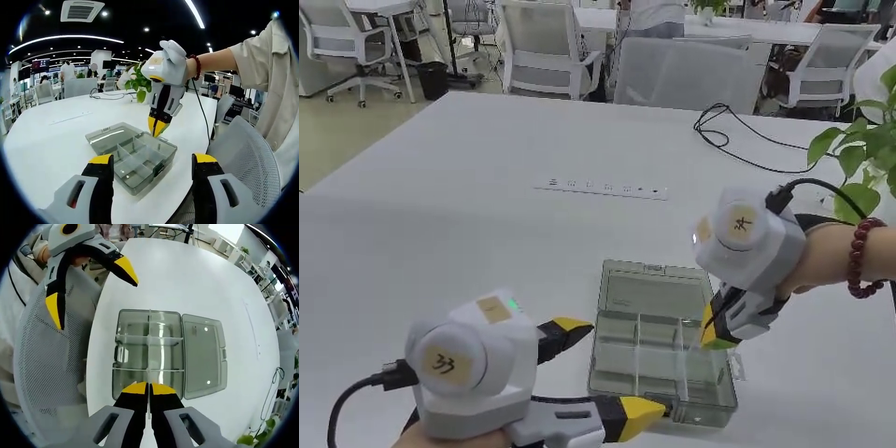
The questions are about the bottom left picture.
Prompt: Give the depth of pixel (210, 318) relative to the camera. Report lengths in cm.
Response: around 23.9cm

Prompt: For this image, determine the depth of pixel (126, 329). Report lengths in cm.
Response: around 21.5cm

Prompt: What's the difference between how far pixel (176, 276) is and how far pixel (99, 340) is from the camera in cm?
Response: around 7.6cm

Prompt: Estimate how far from the lens pixel (172, 258) is. Report lengths in cm.
Response: around 32.2cm

Prompt: Taking 10cm as the threshold, is pixel (210, 306) beyond it from the camera? Answer yes or no.
Response: yes

Prompt: need distance pixel (176, 276) to pixel (99, 340)
Report lengths in cm.
Response: around 29.5cm

Prompt: Quick check: how far is pixel (172, 258) from pixel (210, 306) in cm?
Response: around 26.1cm

